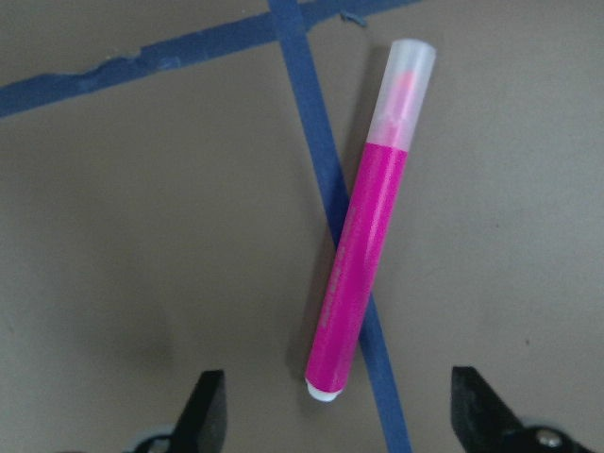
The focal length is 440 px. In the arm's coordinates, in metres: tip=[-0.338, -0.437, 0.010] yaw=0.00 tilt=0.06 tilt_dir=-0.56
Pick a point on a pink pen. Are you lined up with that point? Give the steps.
Pink pen: pixel (410, 65)
Going straight down, the gripper lands at: (335, 381)
Error right in the image ~ 0.026 m
Error up in the image ~ 0.114 m
Image right, in the arm's axes = (cos(yaw), sin(yaw)) = (cos(0.00), sin(0.00)) = (1.000, 0.000)
Image up, in the arm's axes = (-sin(yaw), cos(yaw)) = (0.000, 1.000)
Move = error right * image right + error up * image up = 0.026 * (1.000, 0.000) + 0.114 * (0.000, 1.000) = (0.026, 0.114) m
Target = tip + move = (-0.338, -0.437) + (0.026, 0.114) = (-0.312, -0.323) m
Distance to move = sqrt(0.026**2 + 0.114**2) = 0.117 m
Lined up (within 0.02 m)? 0.117 >= 0.02, so no
